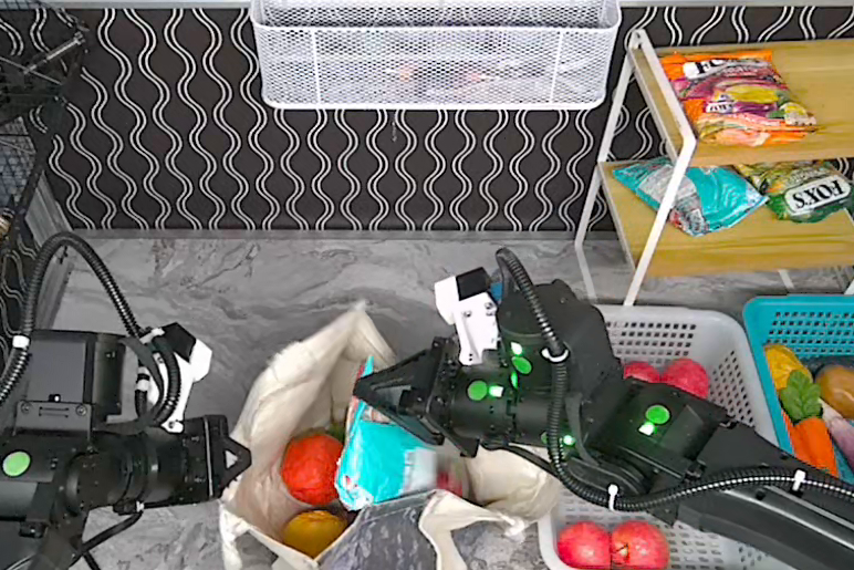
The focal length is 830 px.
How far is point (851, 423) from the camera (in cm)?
101.7
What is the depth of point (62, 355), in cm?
55.8
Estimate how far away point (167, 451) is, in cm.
63.1
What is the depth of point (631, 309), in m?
1.01
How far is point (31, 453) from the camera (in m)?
0.50
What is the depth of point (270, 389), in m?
0.77
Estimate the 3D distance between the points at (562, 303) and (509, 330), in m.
0.04
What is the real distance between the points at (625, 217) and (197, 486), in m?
0.64
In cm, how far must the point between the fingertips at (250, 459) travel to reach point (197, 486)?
10.6
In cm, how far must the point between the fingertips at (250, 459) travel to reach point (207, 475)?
10.9
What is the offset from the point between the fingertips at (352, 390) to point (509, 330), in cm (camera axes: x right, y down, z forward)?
11.4, -5.2, -15.0
